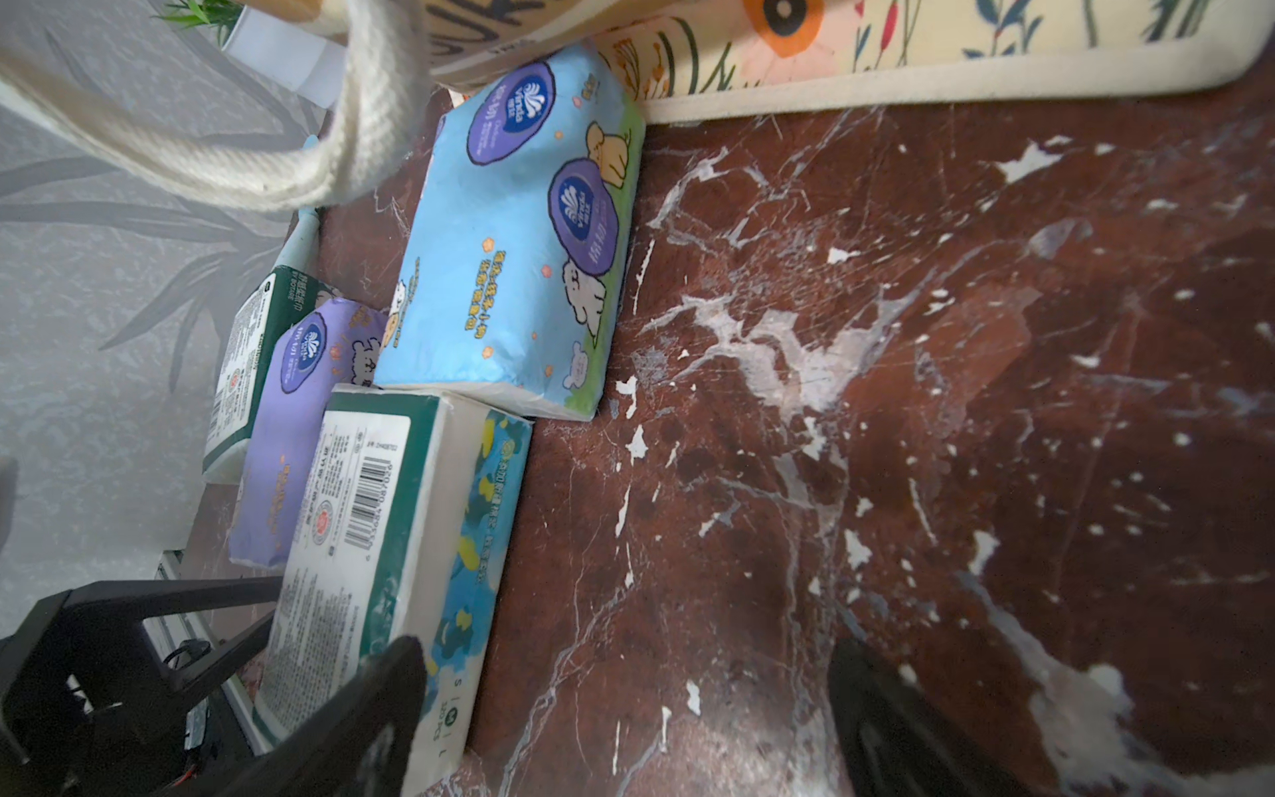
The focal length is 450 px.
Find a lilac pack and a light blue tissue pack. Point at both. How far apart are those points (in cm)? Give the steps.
Lilac pack: pixel (329, 350), depth ≈ 23.8 cm
Light blue tissue pack: pixel (511, 277), depth ≈ 15.7 cm
Offset across the image ≈ 11.8 cm
Depth offset = 23.8 - 15.7 = 8.1 cm
Distance = √(offset across the image² + depth offset²) = √(11.8² + 8.1²) = 14.3 cm
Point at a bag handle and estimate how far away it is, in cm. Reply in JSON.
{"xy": [329, 173], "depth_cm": 10.0}
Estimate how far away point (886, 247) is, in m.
0.14
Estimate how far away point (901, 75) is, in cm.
14.7
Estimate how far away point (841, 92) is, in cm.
15.8
